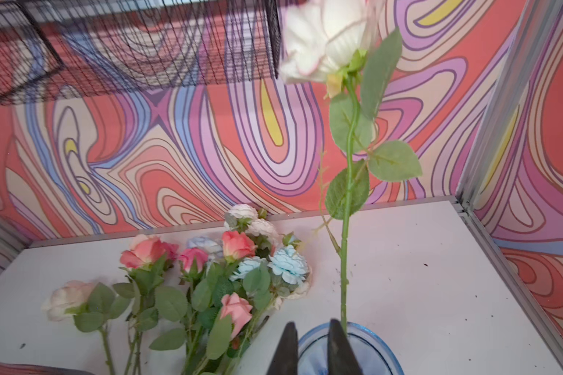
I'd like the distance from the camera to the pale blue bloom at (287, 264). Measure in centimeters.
About 41.3 cm
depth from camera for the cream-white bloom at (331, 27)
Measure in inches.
About 6.4 in
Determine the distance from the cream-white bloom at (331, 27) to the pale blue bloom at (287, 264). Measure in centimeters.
About 33.4 cm
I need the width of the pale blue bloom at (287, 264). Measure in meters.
About 0.047 m
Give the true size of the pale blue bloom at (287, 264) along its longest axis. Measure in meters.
About 0.069 m
